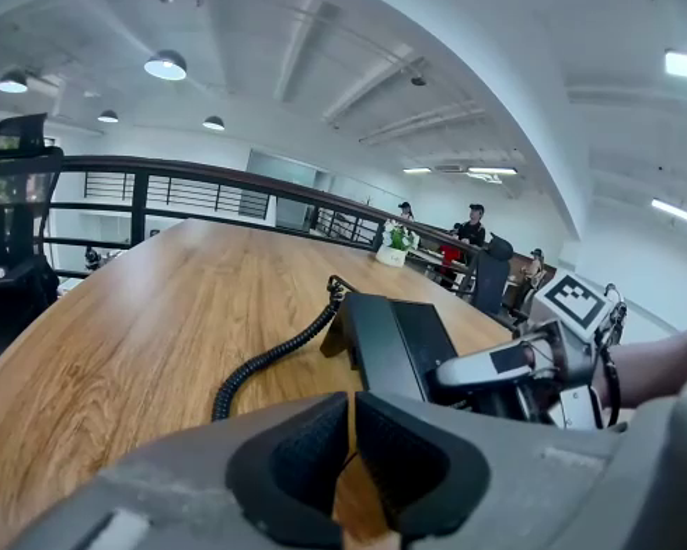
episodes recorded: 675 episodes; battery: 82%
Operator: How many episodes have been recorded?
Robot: 675 episodes
Operator: How far away from the viewer does the surface at (474, 197) sit (m)? Round it.
Robot: In camera coordinates, the surface at (474, 197) has a depth of 4.7 m.
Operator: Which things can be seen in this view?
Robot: Gripper, wooden table, coiled cord, potted plant, railing, people, ceiling lamps
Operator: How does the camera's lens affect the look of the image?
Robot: The wide-angle lens makes straight edges look curved.
Operator: Tell me how far into the scene the surface at (237, 149) sits, measured from the camera. Give it in m. Round it.
Robot: The camera sees the surface at (237, 149) at a depth of 4.3 m.
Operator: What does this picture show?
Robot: A gripper is held over a wooden table beside a dark device with a coiled cord, in a bright white room with a few people in the background.
Operator: Estimate how far from the lens the phone at (396, 343) is. Give it in m. Round it.
Robot: The depth at the phone at (396, 343) is 0.2 m.
Operator: The surface at (241, 155) — depth (m)? Round it.
Robot: Seen from the camera, the surface at (241, 155) lies at a depth of 4.4 m.
